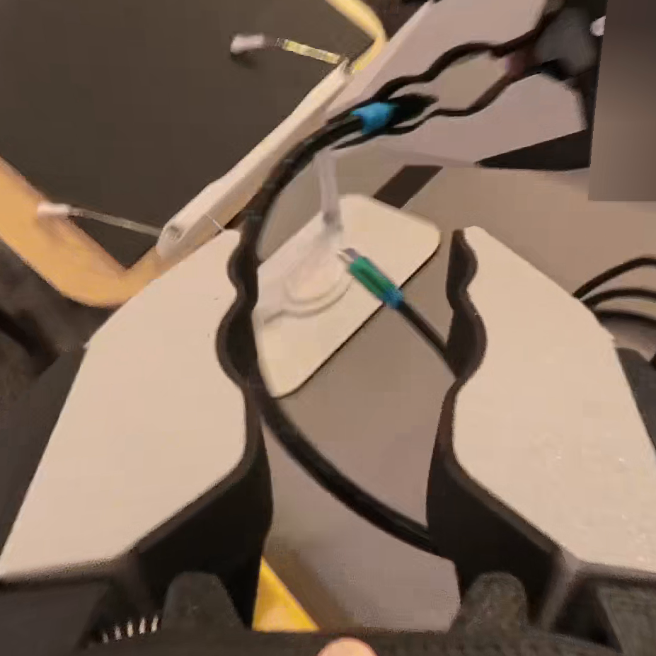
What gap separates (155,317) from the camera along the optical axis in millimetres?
99

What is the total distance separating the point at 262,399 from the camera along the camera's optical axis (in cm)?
22.0

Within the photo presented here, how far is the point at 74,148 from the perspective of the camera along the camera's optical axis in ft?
1.320

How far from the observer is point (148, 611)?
0.069 m

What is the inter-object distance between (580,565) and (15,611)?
5.9 cm

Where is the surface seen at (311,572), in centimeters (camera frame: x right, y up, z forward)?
(-1.0, -16.0, 40.0)

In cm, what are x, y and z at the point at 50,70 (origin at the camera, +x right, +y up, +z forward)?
(-20.2, 19.2, 41.1)

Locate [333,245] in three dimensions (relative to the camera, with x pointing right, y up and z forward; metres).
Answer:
(0.007, 0.091, 0.589)

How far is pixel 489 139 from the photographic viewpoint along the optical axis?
0.213 meters

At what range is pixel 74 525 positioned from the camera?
0.069 meters

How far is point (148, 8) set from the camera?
1.428ft

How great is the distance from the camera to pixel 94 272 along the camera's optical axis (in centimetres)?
39.5

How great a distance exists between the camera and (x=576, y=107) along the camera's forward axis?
0.199 m
